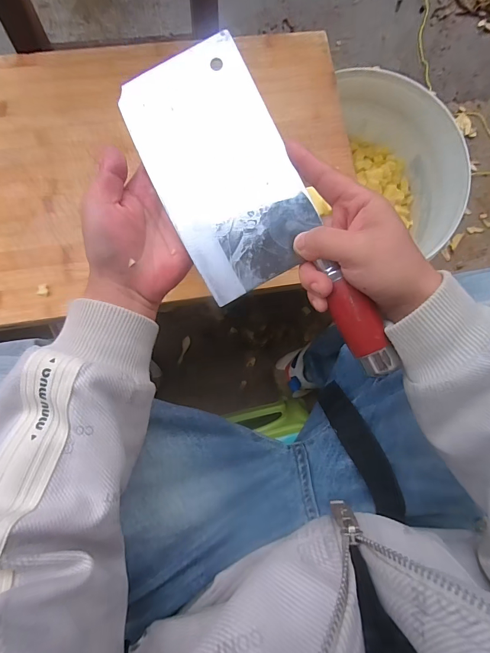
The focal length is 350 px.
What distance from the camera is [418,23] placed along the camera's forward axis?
2.882 feet

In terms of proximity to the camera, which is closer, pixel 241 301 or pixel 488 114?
pixel 241 301

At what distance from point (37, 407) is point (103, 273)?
0.345 feet

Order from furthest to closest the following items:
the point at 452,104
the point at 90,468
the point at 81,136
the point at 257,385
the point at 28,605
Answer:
the point at 452,104 → the point at 257,385 → the point at 81,136 → the point at 90,468 → the point at 28,605

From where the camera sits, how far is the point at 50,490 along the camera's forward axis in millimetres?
233

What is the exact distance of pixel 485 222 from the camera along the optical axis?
2.795ft

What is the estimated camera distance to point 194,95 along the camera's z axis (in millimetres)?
278

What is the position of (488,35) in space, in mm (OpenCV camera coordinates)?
(618, -739, 894)

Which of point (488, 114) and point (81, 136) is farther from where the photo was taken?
point (488, 114)

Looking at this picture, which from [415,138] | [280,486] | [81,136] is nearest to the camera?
[280,486]

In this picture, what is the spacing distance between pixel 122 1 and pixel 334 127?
757 mm

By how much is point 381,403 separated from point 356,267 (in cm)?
18.5

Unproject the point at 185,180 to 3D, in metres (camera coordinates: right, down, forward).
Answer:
(-0.047, -0.117, 0.281)

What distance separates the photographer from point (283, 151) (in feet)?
0.893

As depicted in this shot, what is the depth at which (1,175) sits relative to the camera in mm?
425

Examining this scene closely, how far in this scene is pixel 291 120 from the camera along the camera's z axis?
462 mm

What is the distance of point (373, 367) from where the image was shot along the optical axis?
0.268 meters

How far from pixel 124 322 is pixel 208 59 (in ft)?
0.704

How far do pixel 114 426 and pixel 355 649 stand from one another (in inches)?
7.20

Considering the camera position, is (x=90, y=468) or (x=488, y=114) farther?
(x=488, y=114)

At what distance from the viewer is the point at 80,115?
443 mm

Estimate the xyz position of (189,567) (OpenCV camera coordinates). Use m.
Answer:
(-0.053, 0.229, 0.335)

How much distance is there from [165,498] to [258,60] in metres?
0.548
